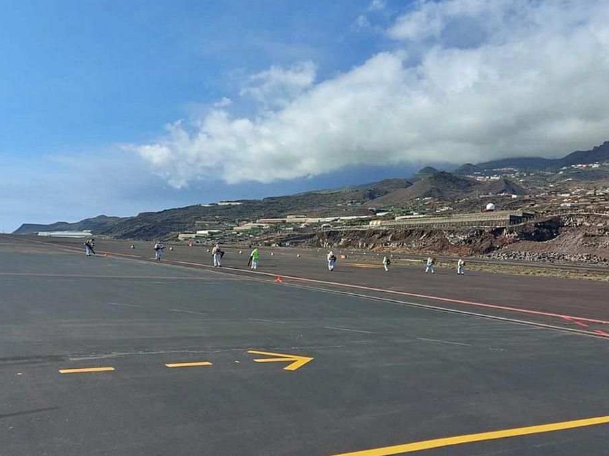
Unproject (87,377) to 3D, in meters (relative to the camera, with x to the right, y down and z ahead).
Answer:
(-3.10, 2.15, 7.47)

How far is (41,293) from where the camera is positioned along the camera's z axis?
17750mm

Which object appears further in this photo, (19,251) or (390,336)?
(19,251)

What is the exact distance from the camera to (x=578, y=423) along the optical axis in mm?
6368

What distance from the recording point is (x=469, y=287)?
2931cm

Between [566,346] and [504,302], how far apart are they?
10.4m

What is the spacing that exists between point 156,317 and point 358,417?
27.9ft

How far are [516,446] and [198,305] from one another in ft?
40.4

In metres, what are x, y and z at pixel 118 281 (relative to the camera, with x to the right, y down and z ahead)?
(-8.64, 2.48, 24.20)

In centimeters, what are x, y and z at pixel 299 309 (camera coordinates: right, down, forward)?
(-16, 257, 1653)

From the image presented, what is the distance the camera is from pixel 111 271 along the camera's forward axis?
3078 cm

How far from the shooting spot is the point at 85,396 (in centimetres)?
657

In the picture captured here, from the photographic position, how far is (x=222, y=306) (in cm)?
1645

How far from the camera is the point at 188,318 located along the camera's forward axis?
44.4 ft

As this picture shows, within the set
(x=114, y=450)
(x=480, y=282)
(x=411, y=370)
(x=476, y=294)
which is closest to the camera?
(x=114, y=450)

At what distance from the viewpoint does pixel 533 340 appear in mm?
12363

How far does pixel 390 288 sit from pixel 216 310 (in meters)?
13.7

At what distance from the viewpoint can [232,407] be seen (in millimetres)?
6432

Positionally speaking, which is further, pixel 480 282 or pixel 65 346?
pixel 480 282

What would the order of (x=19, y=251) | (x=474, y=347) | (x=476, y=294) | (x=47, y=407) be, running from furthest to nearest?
(x=19, y=251)
(x=476, y=294)
(x=474, y=347)
(x=47, y=407)

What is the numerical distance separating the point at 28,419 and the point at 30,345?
13.6 feet

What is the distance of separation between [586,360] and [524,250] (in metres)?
69.8
